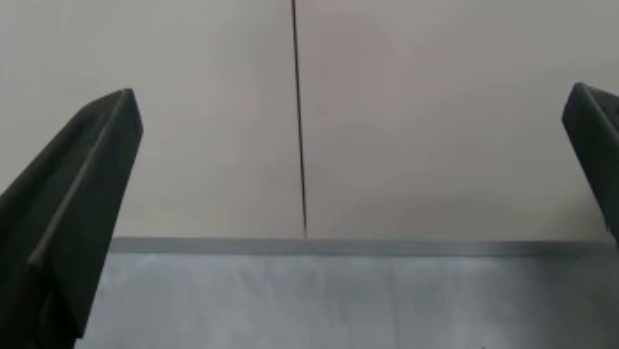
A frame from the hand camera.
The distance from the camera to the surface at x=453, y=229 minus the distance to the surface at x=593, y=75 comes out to 18.7 cm.
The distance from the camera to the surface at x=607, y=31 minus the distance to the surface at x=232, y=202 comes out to -18.5 cm.
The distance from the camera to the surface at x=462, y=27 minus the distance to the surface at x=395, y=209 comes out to -20.2 cm.
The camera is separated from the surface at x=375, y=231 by 75.1 cm.
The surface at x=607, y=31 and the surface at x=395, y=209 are 31.5 cm apart.
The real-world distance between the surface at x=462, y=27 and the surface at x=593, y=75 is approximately 15.1 cm.
